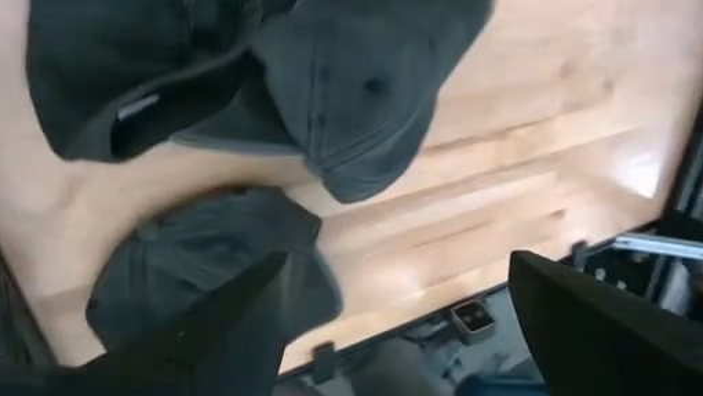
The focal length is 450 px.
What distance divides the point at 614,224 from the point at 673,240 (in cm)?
10.4

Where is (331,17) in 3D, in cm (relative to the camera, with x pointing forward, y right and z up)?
(28.5, -1.3, 11.7)

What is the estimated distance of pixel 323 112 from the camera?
280mm

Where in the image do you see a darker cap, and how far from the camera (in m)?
(117, 44), 0.259 m

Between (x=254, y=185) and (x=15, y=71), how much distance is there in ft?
0.585

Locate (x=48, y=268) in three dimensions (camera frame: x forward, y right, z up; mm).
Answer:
(334, -226, -52)

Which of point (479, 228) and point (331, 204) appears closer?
point (331, 204)

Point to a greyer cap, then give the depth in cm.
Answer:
(364, 58), 27.8 cm

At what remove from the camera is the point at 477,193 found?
20.11 inches

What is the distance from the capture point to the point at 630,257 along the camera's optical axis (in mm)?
805

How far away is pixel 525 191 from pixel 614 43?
0.639 feet

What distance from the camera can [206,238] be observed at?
0.358 meters

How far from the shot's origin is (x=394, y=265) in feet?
1.645

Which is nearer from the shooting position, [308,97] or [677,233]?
[308,97]

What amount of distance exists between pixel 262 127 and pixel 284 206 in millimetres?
86

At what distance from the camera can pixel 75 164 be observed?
0.311 meters

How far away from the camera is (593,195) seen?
62.0 centimetres

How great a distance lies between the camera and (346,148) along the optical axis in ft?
0.964

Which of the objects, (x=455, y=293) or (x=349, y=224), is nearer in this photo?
(x=349, y=224)
